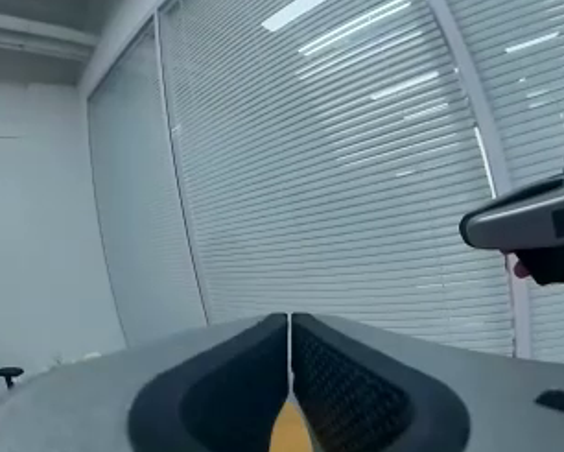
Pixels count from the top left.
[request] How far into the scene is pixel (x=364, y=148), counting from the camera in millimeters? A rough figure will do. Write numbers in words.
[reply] seven hundred millimetres
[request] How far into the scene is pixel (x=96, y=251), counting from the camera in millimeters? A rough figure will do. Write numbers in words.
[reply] one thousand nine hundred fifty-seven millimetres
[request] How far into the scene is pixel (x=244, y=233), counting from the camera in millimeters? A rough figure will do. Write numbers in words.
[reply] one thousand millimetres
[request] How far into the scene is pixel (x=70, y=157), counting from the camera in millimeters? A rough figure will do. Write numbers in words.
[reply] one thousand eight hundred eighty-one millimetres
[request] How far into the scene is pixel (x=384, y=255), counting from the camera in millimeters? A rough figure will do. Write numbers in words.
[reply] seven hundred nineteen millimetres
